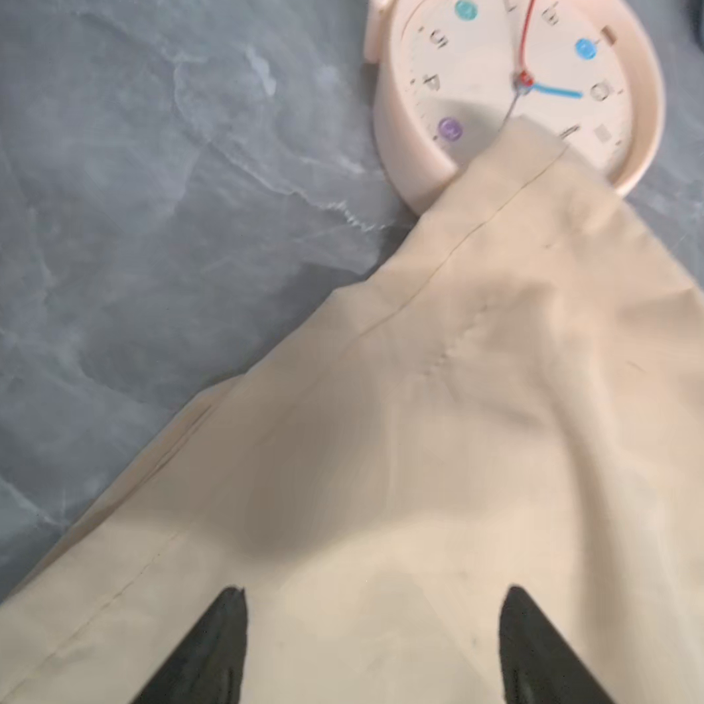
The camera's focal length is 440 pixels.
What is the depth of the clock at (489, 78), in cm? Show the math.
True size ≈ 12.6 cm
Edges: (376, 89), (658, 64)
Size in pixels = √((658 - 376)² + (89 - 64)²) = 283 px
Depth = focal length · true size / size in pixels = 440 · 12.6 / 283 = 19.6 cm
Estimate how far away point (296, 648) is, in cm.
15.9
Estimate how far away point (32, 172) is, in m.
0.182
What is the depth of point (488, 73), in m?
0.192
